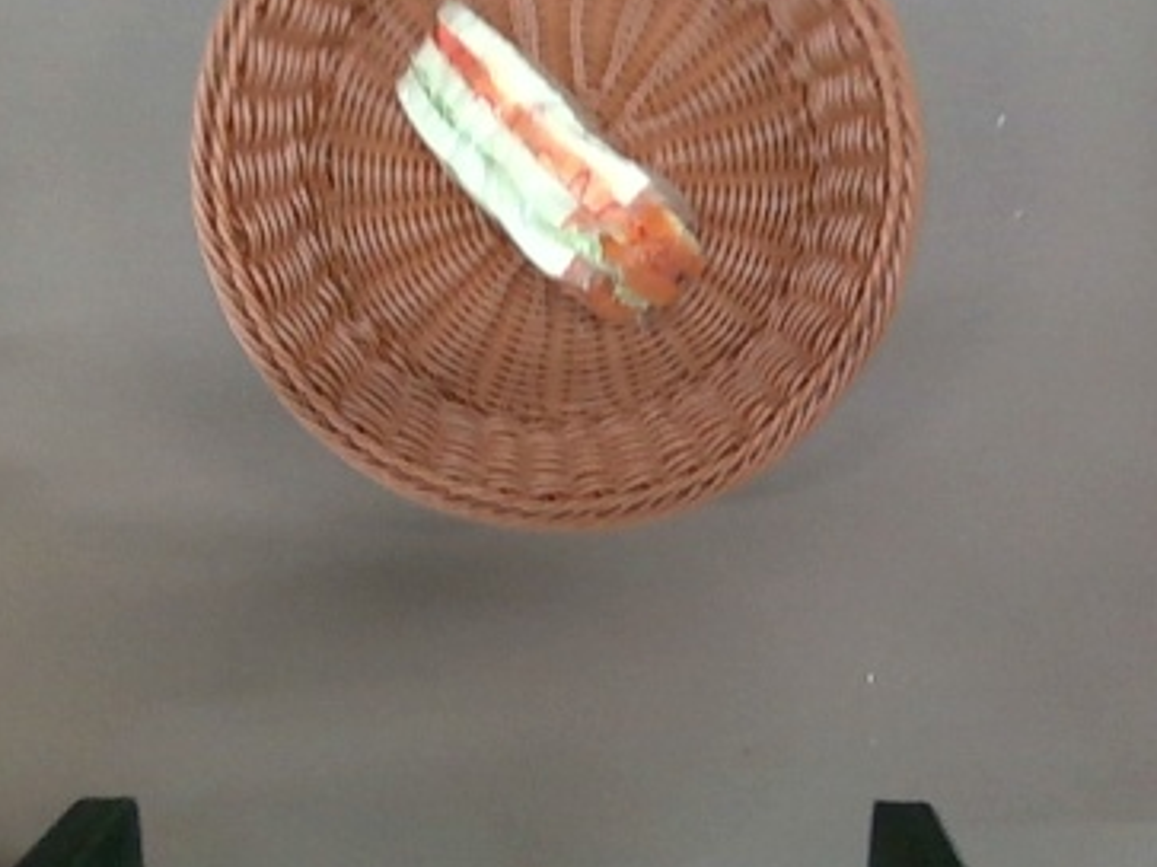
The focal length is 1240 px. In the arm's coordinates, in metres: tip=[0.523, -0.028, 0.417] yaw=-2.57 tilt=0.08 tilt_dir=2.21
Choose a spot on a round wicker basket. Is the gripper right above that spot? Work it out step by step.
Round wicker basket: at (313, 345)
Spot straight below the gripper: (570, 321)
Error right in the picture ~ -0.110 m
Error up in the picture ~ -0.005 m
Picture right, in the arm's axes = (cos(yaw), sin(yaw)) = (cos(-2.57), sin(-2.57)) = (-0.841, -0.541)
Picture up, in the arm's axes = (-sin(yaw), cos(yaw)) = (0.541, -0.841)
Move = error right * picture right + error up * picture up = -0.110 * (-0.841, -0.541) + (-0.005) * (0.541, -0.841) = (0.090, 0.064) m
Target = tip + move = (0.523, -0.028) + (0.090, 0.064) = (0.613, 0.036) m
Length of the move = sqrt(0.090**2 + 0.064**2) = 0.110 m
Lined up (within 0.02 m)? 0.110 >= 0.02, so no
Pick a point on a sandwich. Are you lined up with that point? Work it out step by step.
Sandwich: at (546, 199)
Spot straight below the gripper: (570, 321)
Error right in the picture ~ -0.005 m
Error up in the picture ~ 0.062 m
Picture right, in the arm's axes = (cos(yaw), sin(yaw)) = (cos(-2.57), sin(-2.57)) = (-0.841, -0.541)
Picture up, in the arm's axes = (-sin(yaw), cos(yaw)) = (0.541, -0.841)
Move = error right * picture right + error up * picture up = -0.005 * (-0.841, -0.541) + 0.062 * (0.541, -0.841) = (0.038, -0.049) m
Target = tip + move = (0.523, -0.028) + (0.038, -0.049) = (0.561, -0.077) m
Length of the move = sqrt(0.038**2 + (-0.049)**2) = 0.062 m
Lined up (within 0.02 m)? 0.062 >= 0.02, so no
